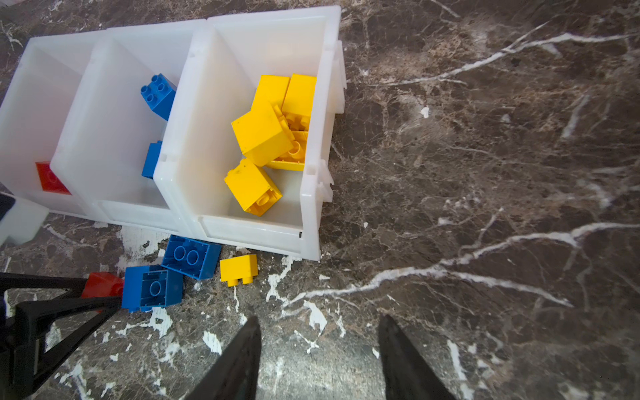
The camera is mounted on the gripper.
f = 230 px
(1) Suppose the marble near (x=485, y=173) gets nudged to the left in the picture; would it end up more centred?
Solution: Yes.
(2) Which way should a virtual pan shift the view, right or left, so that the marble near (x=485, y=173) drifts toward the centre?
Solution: Right.
